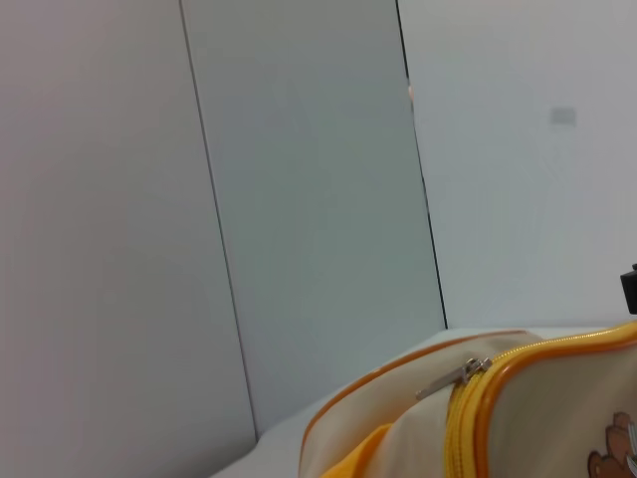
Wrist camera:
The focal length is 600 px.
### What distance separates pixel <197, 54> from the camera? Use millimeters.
566 millimeters

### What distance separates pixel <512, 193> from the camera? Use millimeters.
808 millimeters

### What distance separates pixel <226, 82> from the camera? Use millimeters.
590 millimeters

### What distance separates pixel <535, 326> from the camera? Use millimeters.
817 millimeters

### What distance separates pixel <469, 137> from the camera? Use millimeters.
826 millimeters

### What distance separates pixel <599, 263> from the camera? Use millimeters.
765 millimeters

